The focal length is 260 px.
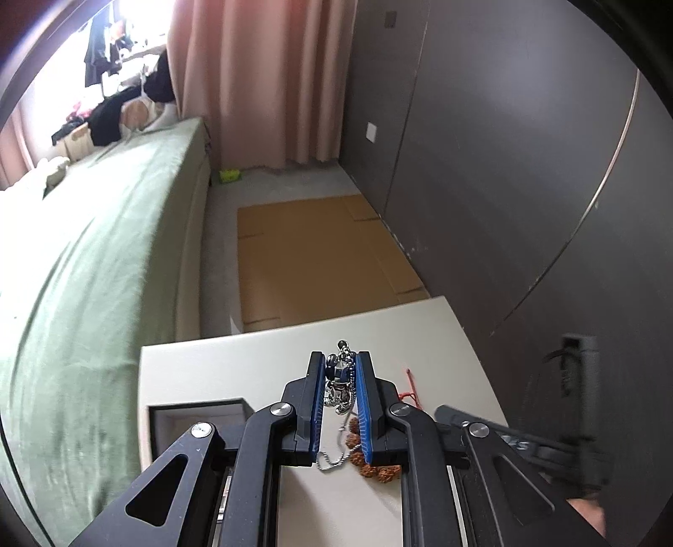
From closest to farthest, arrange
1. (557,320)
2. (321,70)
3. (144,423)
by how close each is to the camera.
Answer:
(144,423) → (557,320) → (321,70)

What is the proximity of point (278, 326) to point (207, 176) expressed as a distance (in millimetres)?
903

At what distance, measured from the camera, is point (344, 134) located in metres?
1.37

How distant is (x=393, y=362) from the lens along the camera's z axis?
0.30 metres

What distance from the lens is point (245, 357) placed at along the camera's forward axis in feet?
0.94

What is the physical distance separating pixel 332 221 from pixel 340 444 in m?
1.05

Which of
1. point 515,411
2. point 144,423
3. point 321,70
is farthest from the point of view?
point 321,70

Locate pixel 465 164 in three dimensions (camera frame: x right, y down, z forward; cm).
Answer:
(37.0, -37.5, 62.7)

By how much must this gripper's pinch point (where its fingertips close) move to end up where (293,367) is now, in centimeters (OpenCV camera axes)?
(-5.2, 5.2, 15.6)

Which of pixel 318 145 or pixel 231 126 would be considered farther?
pixel 318 145

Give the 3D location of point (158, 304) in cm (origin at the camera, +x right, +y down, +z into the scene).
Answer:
(-33.7, 2.3, 40.1)

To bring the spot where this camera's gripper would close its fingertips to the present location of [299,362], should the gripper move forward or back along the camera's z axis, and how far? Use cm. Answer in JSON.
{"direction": "forward", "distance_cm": 16.1}

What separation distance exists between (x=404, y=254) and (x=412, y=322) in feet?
2.55

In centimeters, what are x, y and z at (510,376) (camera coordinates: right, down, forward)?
(49.6, 24.2, 59.9)

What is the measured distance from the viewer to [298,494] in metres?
0.20

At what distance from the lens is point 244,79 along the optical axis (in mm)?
921

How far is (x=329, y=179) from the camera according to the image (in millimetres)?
1425

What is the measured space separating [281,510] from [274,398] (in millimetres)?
128

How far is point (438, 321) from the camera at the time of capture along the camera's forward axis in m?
0.34

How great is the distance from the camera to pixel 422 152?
2.600ft

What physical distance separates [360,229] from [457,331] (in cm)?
88.9

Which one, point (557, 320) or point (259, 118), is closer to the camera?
point (557, 320)

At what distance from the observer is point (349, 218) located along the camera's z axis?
119.2 cm

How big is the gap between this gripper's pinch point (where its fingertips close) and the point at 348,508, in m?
0.19

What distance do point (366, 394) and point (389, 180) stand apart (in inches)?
44.40

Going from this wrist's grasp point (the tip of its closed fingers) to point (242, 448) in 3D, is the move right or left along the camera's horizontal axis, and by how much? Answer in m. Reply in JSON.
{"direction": "left", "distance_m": 0.026}

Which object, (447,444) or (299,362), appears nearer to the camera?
(447,444)
